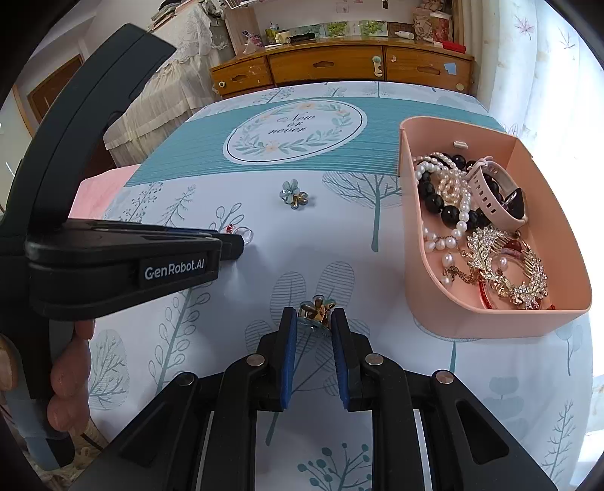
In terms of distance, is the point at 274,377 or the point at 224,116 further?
the point at 224,116

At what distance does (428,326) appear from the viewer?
11.6 centimetres

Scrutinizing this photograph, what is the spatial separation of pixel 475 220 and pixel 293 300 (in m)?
0.140

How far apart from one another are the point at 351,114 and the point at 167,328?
0.335 m

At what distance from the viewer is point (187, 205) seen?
0.226 metres

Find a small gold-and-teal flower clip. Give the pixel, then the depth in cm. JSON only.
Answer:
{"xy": [316, 311], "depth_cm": 12.4}

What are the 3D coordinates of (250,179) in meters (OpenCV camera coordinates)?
(-0.064, -0.084, 0.225)

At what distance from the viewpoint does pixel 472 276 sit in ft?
0.407

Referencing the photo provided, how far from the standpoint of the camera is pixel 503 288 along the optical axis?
0.109 meters

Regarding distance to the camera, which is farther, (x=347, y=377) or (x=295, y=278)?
(x=295, y=278)

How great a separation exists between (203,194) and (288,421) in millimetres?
230

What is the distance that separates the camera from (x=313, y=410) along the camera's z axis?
0.107m

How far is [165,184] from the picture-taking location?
0.884 ft

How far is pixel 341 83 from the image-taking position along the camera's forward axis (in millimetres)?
378

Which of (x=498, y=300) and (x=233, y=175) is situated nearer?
(x=498, y=300)

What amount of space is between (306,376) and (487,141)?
25.2 cm

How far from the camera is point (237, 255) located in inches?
6.51

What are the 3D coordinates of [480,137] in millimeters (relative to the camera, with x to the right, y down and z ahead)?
(161, -117, 154)

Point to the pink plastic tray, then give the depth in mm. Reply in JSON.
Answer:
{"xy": [427, 302], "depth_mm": 103}
